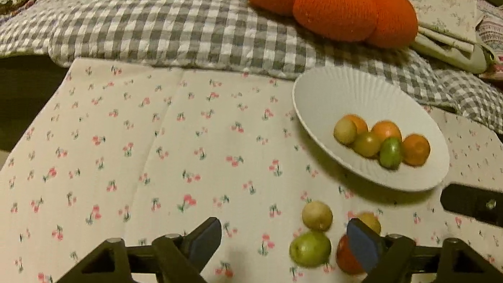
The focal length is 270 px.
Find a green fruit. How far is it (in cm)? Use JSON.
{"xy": [310, 250], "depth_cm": 19.4}
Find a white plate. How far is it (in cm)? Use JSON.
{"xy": [324, 93], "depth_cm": 33.8}
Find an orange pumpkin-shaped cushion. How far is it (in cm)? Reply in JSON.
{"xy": [338, 6], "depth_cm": 33.4}
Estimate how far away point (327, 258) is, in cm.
20.3
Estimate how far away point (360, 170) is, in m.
0.253
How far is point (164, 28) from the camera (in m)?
0.330
